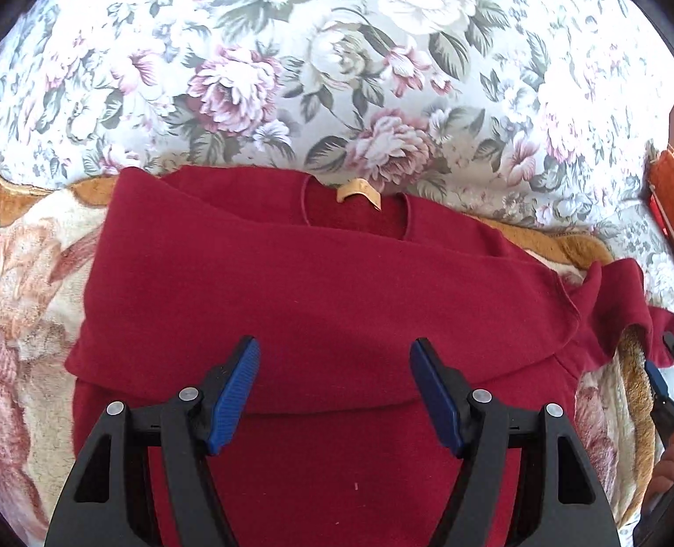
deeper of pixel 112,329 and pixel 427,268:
pixel 427,268
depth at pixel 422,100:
0.199 m
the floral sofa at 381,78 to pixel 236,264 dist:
0.191 m
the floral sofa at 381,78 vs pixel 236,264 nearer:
pixel 236,264
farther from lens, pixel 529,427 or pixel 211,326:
pixel 211,326
